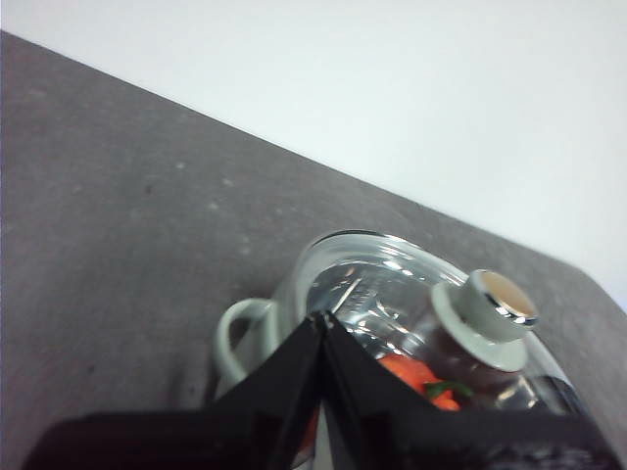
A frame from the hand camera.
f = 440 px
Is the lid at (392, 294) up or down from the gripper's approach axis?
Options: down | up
down
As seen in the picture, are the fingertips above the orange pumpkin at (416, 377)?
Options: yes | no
yes
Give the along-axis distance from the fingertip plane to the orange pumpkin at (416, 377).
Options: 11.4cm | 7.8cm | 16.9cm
16.9cm
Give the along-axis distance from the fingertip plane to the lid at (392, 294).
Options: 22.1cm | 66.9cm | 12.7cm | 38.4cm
22.1cm
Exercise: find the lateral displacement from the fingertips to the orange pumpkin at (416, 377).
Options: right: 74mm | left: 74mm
right: 74mm
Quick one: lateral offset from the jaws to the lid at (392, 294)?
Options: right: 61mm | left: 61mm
right: 61mm
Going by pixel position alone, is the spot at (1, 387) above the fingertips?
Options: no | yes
no
